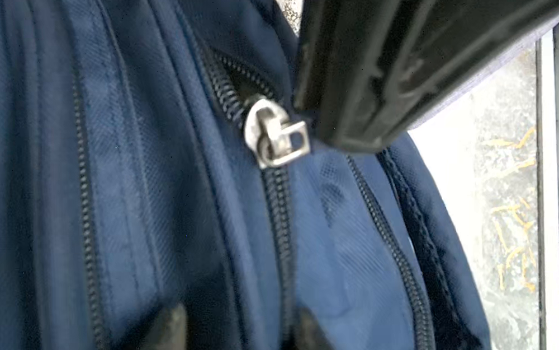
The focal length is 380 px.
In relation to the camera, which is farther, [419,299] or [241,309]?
[419,299]

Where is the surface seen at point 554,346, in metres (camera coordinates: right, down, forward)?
(0.173, 0.098, 0.279)

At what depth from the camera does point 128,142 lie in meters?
0.083

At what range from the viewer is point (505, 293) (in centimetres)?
27.6

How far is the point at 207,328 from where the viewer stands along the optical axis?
80 mm

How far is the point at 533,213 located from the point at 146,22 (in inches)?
11.31

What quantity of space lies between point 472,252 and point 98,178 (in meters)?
0.261

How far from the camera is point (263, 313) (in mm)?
80

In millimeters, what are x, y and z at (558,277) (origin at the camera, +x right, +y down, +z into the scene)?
(181, 59, 280)

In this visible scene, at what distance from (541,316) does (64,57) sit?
31.5 centimetres

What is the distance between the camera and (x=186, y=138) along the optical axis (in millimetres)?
80

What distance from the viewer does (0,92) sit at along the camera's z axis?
8.1 cm

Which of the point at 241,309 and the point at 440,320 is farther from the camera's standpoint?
the point at 440,320

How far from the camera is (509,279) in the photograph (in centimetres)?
27.7

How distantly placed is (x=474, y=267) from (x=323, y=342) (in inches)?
9.09

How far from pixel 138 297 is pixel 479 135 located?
26.6cm

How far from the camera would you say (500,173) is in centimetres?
27.9

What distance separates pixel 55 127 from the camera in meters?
0.076

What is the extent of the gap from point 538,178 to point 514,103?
0.051 metres

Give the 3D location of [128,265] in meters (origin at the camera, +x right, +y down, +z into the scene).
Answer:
(-0.032, 0.017, 0.078)
